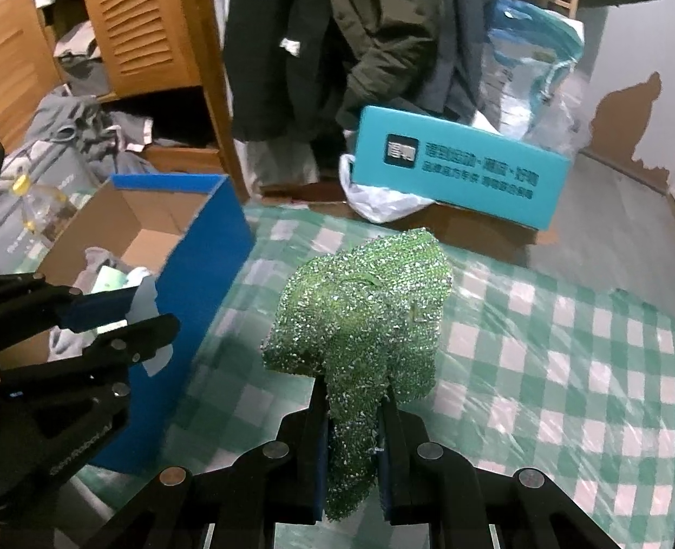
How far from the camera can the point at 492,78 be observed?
0.426m

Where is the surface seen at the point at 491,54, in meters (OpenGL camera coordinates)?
(0.228, 0.345, -0.392)

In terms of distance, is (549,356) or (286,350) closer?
(286,350)

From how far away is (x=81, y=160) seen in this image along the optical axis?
579 millimetres

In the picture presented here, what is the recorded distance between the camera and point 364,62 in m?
0.447

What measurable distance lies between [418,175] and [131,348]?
1.578 feet

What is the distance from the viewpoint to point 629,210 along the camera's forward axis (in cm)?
99.1

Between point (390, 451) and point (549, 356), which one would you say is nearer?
point (390, 451)

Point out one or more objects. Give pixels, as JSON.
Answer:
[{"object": "green glittery mesh cloth", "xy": [366, 311]}]

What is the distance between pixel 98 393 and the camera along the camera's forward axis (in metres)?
0.093

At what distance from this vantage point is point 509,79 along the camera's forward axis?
0.412 metres

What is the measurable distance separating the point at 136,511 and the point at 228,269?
0.334 metres

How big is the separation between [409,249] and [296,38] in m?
0.569

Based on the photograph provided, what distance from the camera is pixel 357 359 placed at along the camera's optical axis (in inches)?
4.20

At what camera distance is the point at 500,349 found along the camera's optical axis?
0.322 metres

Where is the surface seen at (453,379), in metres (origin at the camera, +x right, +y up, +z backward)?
(0.118, -0.105, -0.312)

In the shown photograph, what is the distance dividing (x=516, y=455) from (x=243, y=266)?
37.1cm

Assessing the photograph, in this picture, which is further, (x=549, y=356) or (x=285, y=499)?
(x=549, y=356)
